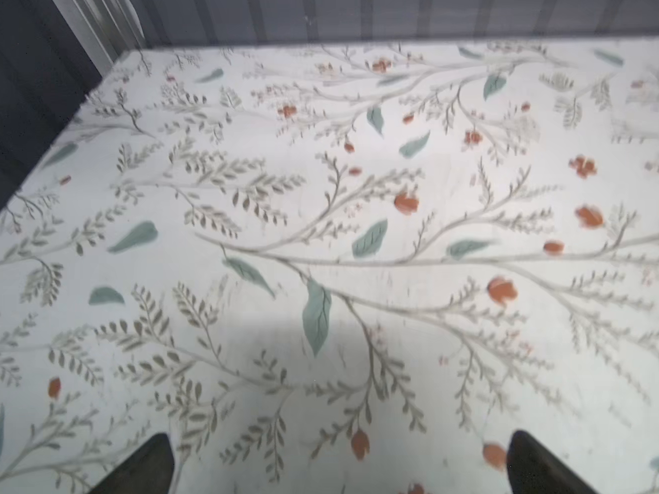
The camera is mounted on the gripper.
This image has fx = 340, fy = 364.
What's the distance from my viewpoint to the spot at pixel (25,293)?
20.3 centimetres
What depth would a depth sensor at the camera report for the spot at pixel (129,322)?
18.6 centimetres
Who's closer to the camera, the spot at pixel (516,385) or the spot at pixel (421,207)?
the spot at pixel (516,385)
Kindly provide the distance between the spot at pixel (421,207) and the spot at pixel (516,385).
10.6 centimetres
